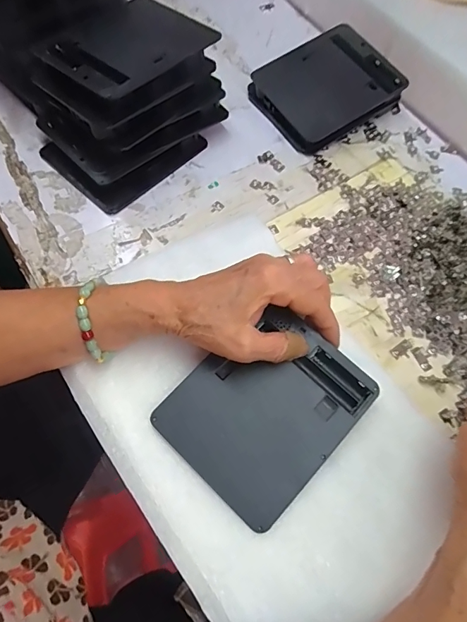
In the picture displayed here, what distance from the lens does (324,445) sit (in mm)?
292

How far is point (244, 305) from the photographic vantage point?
280 millimetres

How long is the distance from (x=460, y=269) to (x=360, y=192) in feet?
0.394

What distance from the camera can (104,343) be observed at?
0.987ft

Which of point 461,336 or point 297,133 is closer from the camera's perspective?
point 461,336

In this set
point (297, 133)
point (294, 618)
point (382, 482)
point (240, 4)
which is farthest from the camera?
point (240, 4)

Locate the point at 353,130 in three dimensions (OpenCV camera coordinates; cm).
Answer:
(13.0, -19.5, 44.8)

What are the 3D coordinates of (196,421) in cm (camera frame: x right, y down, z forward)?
(-2.7, 8.0, 30.2)

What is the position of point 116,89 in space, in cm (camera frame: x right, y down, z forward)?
(-9.4, -17.8, 33.3)

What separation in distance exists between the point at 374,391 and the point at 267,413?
0.080 meters

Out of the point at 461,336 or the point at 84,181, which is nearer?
the point at 461,336

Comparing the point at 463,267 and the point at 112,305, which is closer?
the point at 112,305

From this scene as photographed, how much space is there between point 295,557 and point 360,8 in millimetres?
588

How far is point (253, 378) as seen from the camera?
1.022 feet

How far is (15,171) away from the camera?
403 mm

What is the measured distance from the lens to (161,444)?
297 millimetres

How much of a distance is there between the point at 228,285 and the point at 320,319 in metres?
0.073

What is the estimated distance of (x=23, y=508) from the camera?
38.4cm

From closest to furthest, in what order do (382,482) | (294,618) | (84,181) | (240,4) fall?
1. (294,618)
2. (382,482)
3. (84,181)
4. (240,4)

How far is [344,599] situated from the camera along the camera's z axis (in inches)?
9.98

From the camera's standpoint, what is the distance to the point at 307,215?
0.399m

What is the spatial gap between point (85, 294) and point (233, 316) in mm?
105
